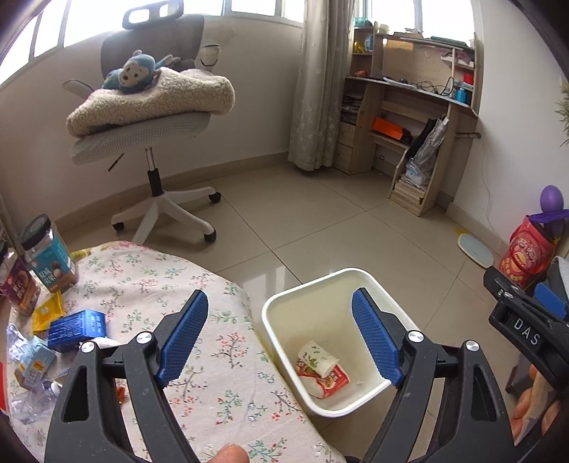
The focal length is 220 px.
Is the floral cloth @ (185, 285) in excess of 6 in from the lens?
Yes
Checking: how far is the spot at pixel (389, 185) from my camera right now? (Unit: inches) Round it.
About 56 in
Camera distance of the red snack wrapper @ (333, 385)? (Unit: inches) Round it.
About 16 in
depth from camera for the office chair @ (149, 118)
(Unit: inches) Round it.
About 18 in
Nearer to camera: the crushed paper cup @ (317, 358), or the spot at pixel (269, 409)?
The spot at pixel (269, 409)
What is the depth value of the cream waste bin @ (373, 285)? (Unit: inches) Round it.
About 15 in
